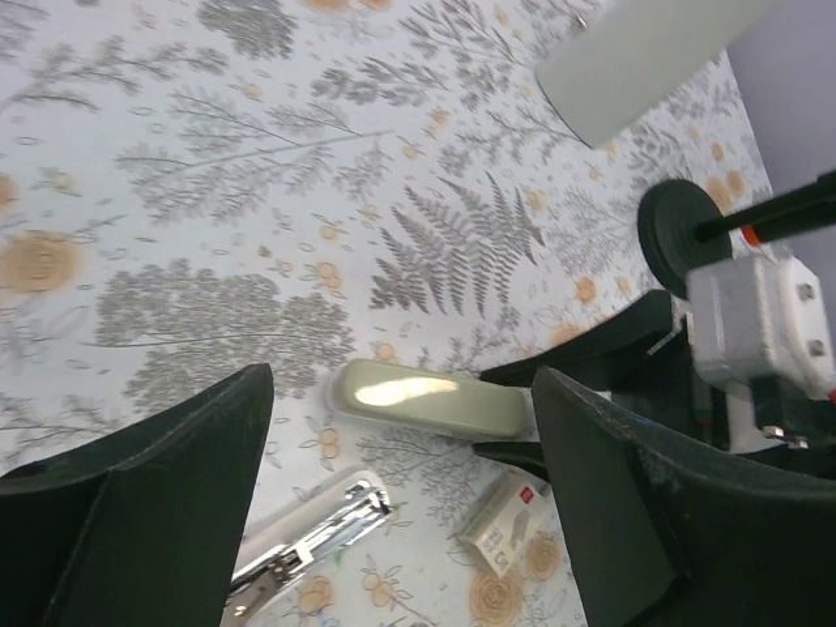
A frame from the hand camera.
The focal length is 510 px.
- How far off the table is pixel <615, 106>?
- ~0.041m
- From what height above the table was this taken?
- ~0.279m
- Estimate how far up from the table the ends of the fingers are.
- ~0.146m
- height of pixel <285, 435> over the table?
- ~0.000m
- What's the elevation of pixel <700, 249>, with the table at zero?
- ~0.018m
